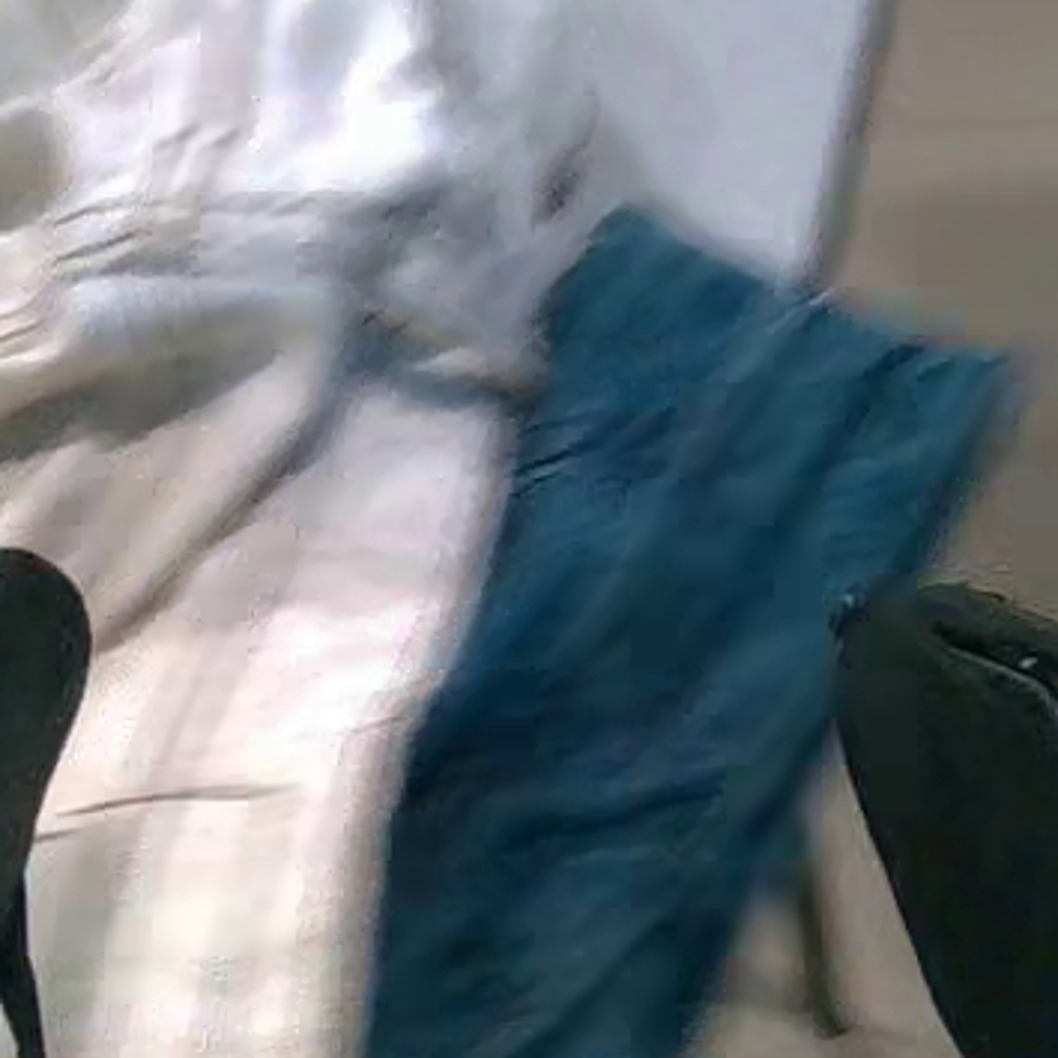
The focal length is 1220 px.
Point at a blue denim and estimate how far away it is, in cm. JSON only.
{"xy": [739, 452], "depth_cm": 19.0}
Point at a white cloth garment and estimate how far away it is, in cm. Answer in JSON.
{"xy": [40, 249], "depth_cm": 21.0}
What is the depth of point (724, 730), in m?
0.170
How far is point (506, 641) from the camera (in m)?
0.180
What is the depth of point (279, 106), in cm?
21.8
